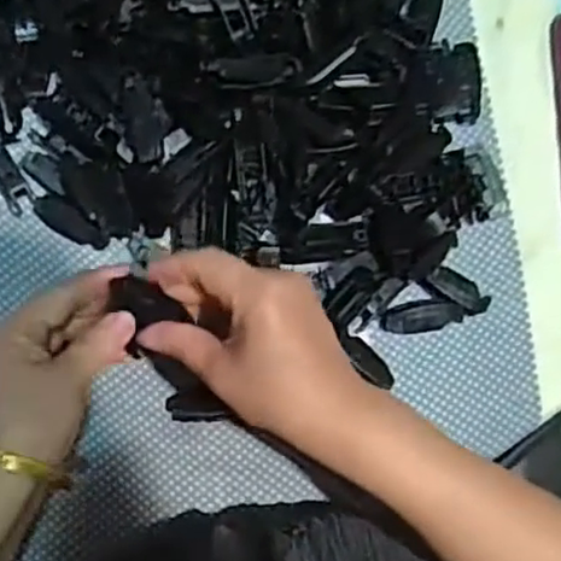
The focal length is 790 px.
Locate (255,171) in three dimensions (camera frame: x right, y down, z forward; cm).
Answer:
(-1.6, -6.2, 47.8)

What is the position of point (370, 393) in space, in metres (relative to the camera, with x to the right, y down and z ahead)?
(0.042, 0.055, 0.381)

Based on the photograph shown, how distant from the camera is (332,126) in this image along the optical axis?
50.3 cm

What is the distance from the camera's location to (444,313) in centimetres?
51.7

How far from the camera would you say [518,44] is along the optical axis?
1.846 feet

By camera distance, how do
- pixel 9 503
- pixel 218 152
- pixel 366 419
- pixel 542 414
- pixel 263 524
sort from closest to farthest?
pixel 9 503
pixel 366 419
pixel 263 524
pixel 218 152
pixel 542 414

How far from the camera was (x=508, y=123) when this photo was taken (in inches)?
22.19

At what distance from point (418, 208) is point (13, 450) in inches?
11.38

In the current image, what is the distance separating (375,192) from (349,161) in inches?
1.01

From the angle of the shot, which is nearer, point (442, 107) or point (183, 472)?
point (183, 472)

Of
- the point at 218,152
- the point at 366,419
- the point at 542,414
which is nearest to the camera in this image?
the point at 366,419

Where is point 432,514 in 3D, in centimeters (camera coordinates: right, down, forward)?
(7.1, 11.0, 37.0)

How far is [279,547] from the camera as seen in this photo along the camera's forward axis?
39.2 centimetres

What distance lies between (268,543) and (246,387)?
9.1cm

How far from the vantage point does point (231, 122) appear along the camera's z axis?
0.479 m

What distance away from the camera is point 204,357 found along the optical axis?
385 mm

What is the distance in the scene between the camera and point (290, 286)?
0.372 meters

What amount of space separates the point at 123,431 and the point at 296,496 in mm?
115

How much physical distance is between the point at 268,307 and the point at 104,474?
0.591 ft

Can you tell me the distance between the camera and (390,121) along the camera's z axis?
1.645 ft

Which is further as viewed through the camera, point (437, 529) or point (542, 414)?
point (542, 414)

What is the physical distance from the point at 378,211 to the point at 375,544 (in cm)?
20.6

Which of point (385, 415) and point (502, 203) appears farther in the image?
point (502, 203)
